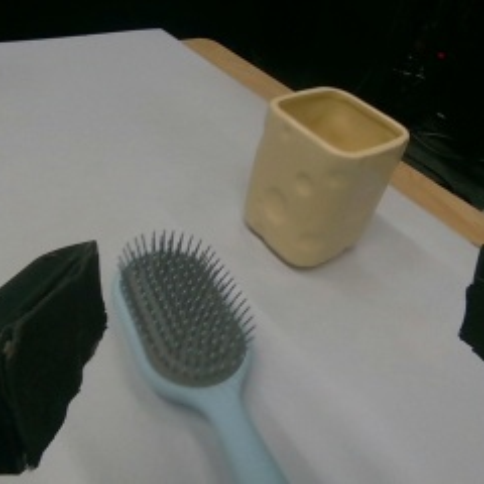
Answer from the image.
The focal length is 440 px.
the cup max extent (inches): 5.4
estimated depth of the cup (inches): 10.9
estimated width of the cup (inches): 3.8
